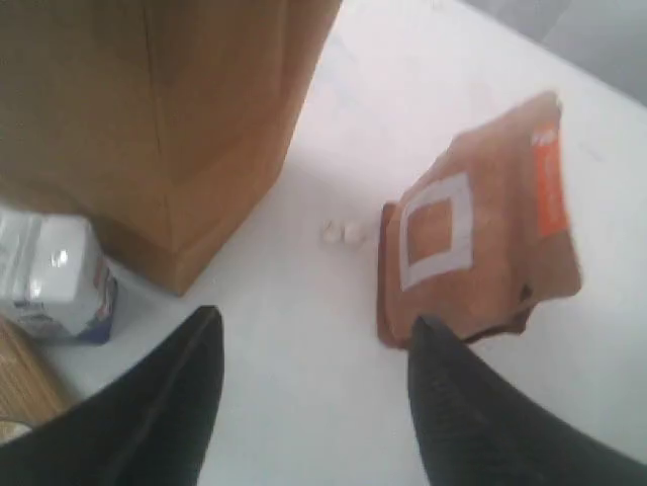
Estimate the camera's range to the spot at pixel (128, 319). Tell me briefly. The spot at pixel (128, 319) sits 33.2 cm from the camera.
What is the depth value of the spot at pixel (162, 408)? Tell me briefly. In this image, the depth of the spot at pixel (162, 408) is roughly 7.3 cm.
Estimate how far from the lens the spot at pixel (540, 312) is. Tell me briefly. The spot at pixel (540, 312) is at a depth of 39.2 cm.
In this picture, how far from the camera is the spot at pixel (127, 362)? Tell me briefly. From the lens, the spot at pixel (127, 362) is about 31.9 cm away.
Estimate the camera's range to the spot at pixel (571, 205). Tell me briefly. The camera sees the spot at pixel (571, 205) at a depth of 45.2 cm.
